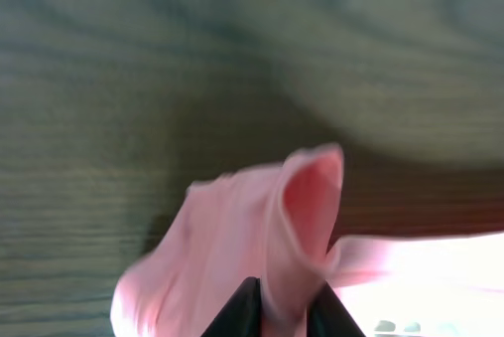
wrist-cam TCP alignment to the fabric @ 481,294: right by 13 cm, down by 9 cm
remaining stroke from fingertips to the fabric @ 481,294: 8 cm
